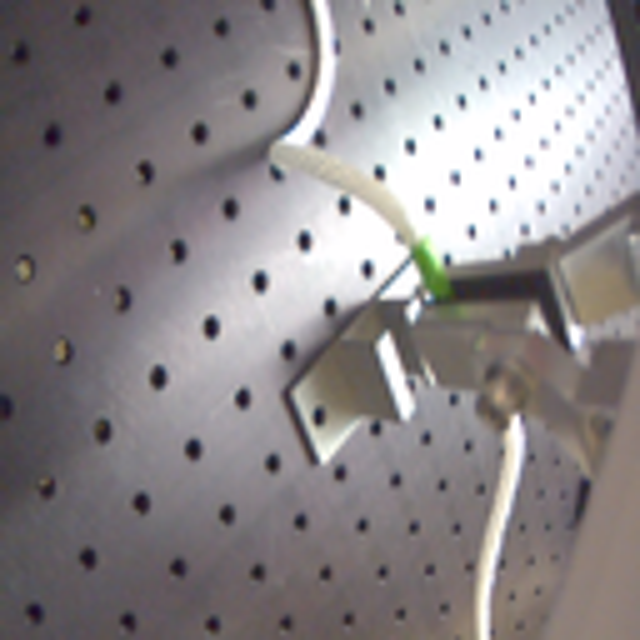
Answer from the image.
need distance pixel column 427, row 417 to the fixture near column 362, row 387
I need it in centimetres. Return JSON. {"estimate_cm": 5.5}
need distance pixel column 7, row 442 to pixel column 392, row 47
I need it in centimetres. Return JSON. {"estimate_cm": 21.1}
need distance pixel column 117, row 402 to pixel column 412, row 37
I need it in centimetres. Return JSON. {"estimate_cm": 19.2}
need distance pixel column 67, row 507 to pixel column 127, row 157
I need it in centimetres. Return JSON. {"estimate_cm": 9.3}
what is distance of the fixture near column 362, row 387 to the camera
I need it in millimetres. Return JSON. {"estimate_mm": 220}
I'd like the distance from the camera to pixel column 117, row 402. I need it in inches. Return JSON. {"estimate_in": 6.7}
